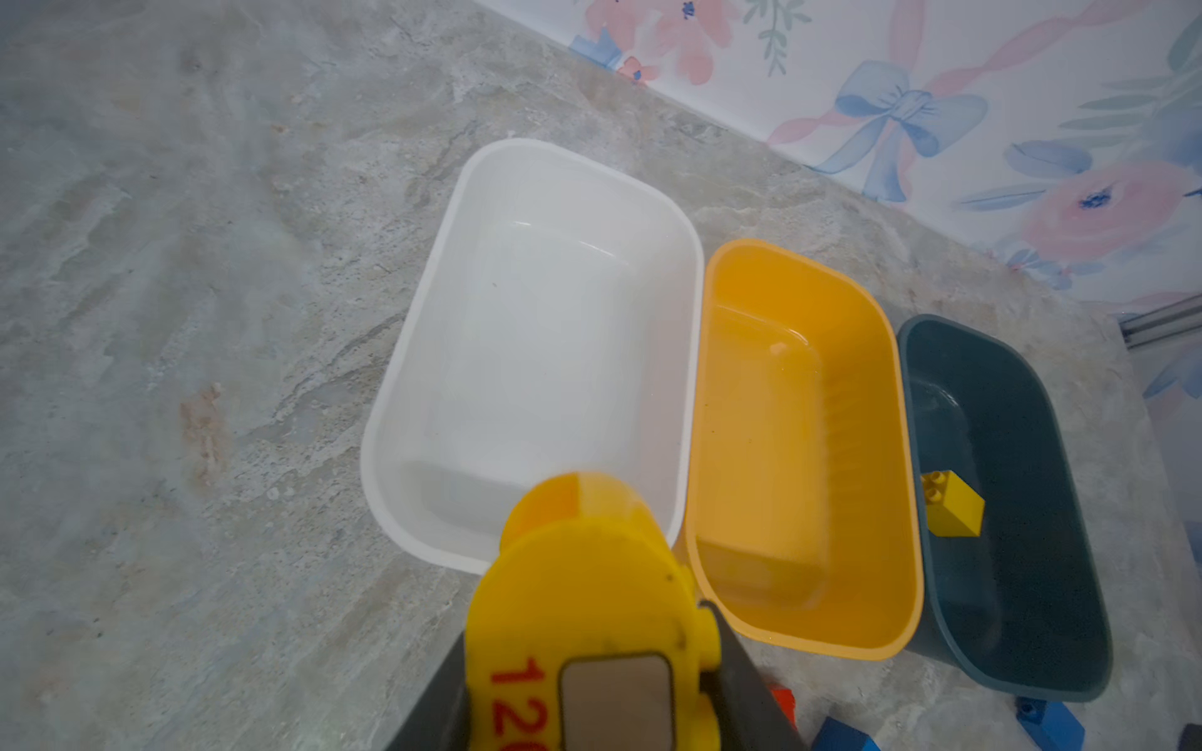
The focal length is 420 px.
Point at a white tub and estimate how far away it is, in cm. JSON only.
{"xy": [540, 377], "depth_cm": 29.2}
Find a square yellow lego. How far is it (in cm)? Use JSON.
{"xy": [953, 502], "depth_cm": 32.8}
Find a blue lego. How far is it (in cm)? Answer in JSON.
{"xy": [1053, 728], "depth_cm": 31.5}
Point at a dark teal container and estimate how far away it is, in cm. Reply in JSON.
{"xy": [1011, 624], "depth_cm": 33.3}
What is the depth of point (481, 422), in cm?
27.1
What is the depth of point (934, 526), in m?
0.346
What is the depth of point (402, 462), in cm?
24.5
